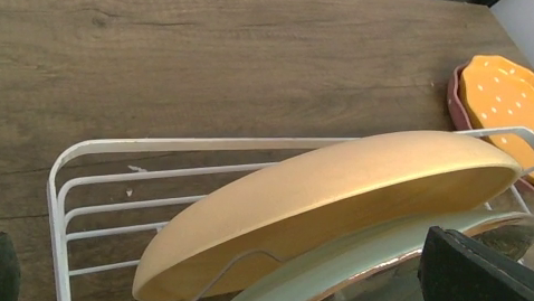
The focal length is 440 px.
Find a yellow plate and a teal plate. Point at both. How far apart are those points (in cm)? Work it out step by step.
Yellow plate: at (322, 195), depth: about 14.6 cm
Teal plate: at (335, 276), depth: about 13.7 cm
Difference in the image plane: about 2.4 cm
Depth difference = 14.6 - 13.7 = 0.9 cm
Distance = sqrt(difference in the image plane^2 + depth difference^2) = sqrt(2.4^2 + 0.9^2) = 2.6 cm
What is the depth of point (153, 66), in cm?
39.2
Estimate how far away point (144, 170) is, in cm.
33.3
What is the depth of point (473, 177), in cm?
17.7
